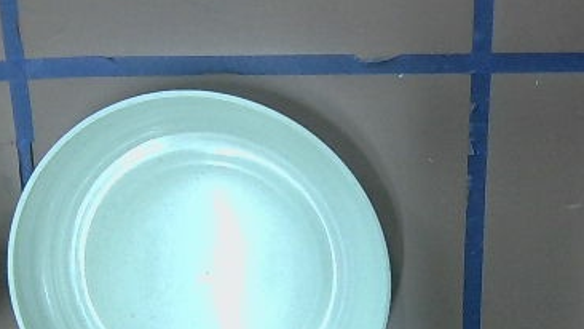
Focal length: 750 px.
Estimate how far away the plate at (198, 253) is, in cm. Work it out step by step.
True size ~ 19.8 cm
Edges: (12, 220), (385, 326)
Size in the image = sqrt((385 - 12)**2 + (326 - 220)**2) = 388 px
Distance = focal length * true size / size in the image = 750 * 19.8 / 388 = 38.3 cm
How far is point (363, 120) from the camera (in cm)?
38.5
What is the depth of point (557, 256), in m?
0.399
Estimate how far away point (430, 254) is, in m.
0.402
